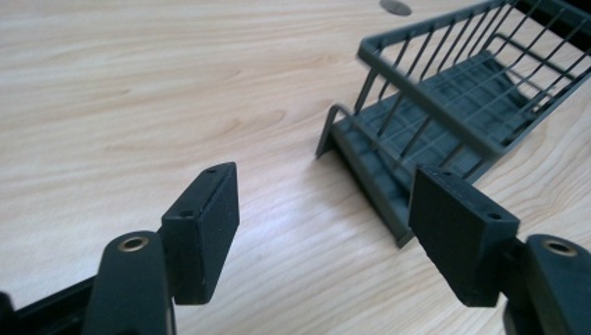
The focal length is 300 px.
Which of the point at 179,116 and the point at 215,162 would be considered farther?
the point at 179,116

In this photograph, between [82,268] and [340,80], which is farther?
[340,80]

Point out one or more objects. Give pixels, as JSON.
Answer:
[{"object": "wire basket", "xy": [446, 110]}]

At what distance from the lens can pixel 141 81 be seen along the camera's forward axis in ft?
0.85

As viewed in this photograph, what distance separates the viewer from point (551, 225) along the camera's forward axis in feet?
0.80

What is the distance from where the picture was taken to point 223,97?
0.27 meters

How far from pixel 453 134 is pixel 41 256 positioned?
225mm

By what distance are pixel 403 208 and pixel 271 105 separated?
144 millimetres

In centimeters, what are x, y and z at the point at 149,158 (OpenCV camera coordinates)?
(-10.4, -0.7, 21.5)

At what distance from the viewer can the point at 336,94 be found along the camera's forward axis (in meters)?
0.30

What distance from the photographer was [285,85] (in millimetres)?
291

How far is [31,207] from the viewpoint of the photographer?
18.0 cm

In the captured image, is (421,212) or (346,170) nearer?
(421,212)

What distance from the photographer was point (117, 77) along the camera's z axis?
25.8 centimetres

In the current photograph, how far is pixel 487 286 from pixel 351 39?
34.6cm

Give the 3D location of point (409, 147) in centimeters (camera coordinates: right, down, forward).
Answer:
(7.1, -1.3, 19.0)

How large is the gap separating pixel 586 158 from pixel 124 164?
425 millimetres

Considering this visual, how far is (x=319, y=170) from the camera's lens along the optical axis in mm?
238
